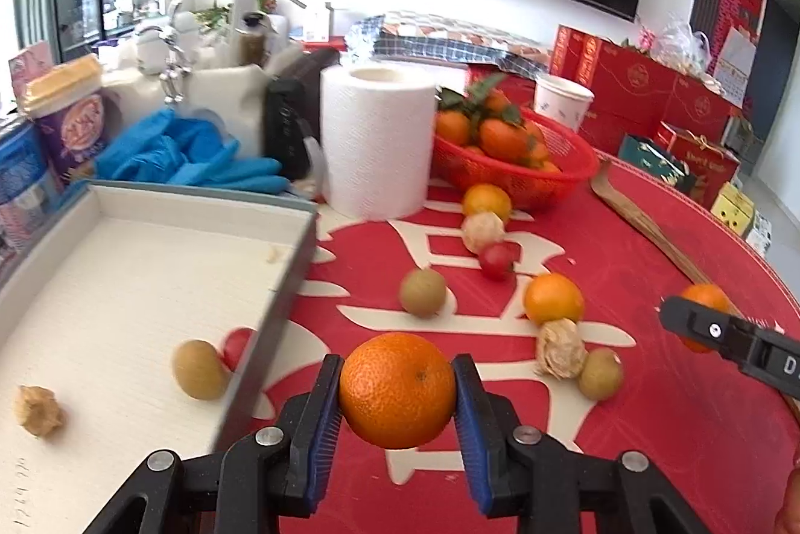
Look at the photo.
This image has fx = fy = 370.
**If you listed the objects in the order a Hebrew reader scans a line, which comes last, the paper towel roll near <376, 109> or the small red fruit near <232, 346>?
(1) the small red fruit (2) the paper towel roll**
(1)

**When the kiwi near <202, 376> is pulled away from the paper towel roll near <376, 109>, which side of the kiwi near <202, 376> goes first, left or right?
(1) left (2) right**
(1)

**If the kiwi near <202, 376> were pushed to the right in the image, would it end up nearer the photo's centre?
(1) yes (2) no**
(1)

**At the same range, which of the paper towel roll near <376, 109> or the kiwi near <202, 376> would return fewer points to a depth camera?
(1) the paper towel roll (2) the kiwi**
(2)

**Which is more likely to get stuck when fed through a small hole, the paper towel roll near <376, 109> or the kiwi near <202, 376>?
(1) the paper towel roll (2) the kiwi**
(1)

